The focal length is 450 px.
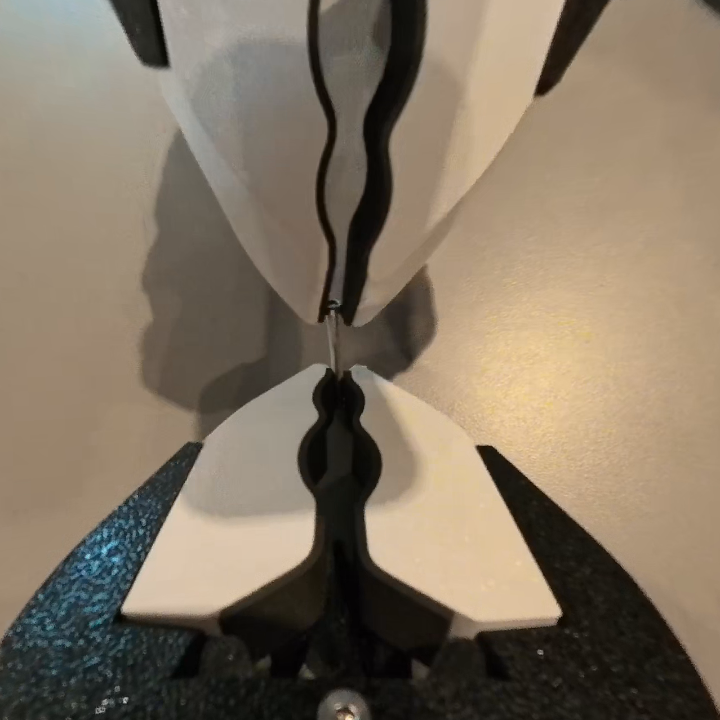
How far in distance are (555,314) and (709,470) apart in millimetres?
62

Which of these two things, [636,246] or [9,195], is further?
[9,195]

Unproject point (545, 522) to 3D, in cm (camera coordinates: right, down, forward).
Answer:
(3.2, 2.9, 7.8)

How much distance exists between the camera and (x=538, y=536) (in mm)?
75

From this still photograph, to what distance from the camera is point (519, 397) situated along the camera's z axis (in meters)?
0.142

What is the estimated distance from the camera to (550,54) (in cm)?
8.2

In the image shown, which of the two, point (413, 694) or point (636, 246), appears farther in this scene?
point (636, 246)

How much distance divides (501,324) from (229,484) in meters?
0.104

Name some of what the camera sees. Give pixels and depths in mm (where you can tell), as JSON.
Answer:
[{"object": "beige table", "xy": [3, 330], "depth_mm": 163}, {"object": "tiny dark nut", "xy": [334, 306]}]

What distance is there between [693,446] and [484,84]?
116 millimetres

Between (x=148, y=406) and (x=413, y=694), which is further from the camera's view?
(x=148, y=406)

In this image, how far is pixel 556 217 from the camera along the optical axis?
6.49 inches

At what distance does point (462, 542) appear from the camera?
73 mm

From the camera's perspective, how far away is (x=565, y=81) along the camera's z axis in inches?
7.30

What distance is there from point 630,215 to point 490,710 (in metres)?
0.163

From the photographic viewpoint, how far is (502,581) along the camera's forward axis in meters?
0.066

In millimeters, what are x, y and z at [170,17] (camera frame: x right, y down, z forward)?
(-27, -47, 68)

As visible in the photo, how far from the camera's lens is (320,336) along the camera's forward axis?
15.4 cm
